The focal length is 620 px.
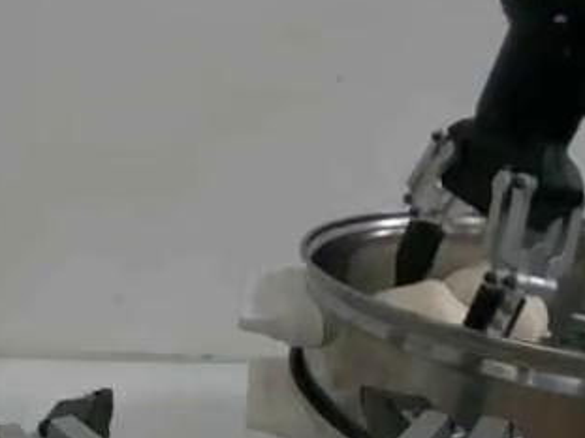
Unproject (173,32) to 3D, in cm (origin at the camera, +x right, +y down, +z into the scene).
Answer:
(-12.4, -19.1, 63.6)

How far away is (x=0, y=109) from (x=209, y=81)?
0.736 ft

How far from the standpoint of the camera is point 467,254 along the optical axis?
1.566 feet

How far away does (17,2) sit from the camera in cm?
61.0

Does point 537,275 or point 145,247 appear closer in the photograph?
point 537,275

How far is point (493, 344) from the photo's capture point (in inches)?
9.80

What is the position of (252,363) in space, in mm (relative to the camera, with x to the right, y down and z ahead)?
(-27, 97, 409)

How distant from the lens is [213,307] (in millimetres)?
703

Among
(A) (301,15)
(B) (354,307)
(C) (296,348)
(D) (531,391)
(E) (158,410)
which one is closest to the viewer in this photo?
(D) (531,391)

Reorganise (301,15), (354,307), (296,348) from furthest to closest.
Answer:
1. (301,15)
2. (296,348)
3. (354,307)

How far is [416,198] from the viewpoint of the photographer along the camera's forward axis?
15.05 inches

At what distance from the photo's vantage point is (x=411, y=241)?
38.5 centimetres

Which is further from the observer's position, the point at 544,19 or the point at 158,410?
the point at 158,410

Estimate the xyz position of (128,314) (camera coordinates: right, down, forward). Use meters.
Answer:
(-0.190, 0.110, 0.692)

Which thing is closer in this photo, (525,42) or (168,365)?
(525,42)

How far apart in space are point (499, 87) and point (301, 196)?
375 millimetres

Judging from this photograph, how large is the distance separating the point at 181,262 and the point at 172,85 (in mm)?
193

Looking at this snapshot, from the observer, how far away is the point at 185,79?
0.647m

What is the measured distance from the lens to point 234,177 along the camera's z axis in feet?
2.214

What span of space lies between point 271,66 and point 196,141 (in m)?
0.110

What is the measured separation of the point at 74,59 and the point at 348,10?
0.287m

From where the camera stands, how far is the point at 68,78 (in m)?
0.631

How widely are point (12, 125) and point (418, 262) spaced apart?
0.465m
